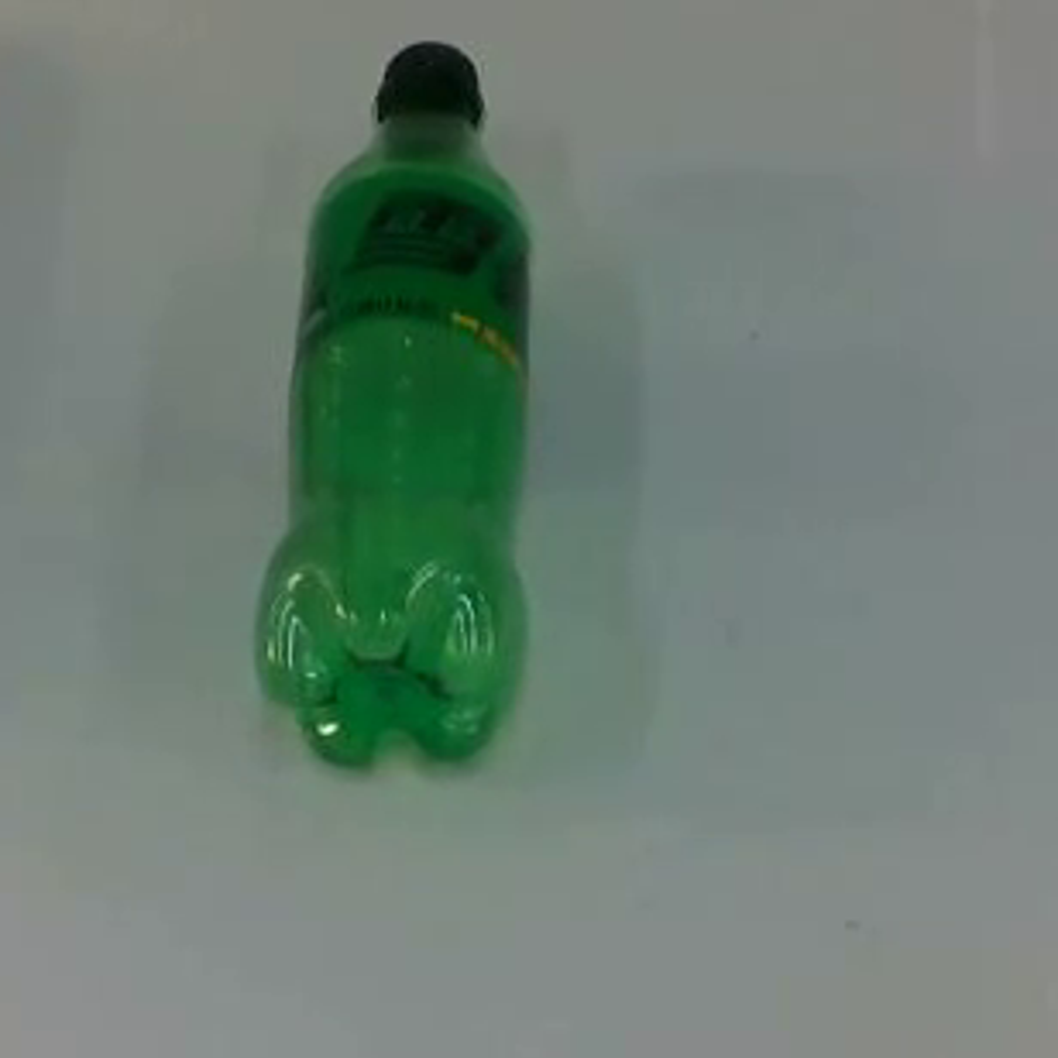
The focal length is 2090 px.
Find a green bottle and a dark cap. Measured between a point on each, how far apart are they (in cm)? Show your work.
Green bottle: at (393, 609), depth ≈ 45.4 cm
Dark cap: at (431, 77), depth ≈ 59.0 cm
Difference in the image plane ≈ 15.7 cm
Depth difference = 59.0 − 45.4 = 13.6 cm
Total distance = √(difference in the image plane² + depth difference²) = √(15.7² + 13.6²) = 20.8 cm
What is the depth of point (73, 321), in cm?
60.2
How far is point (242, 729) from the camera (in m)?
0.499
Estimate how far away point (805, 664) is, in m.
0.501
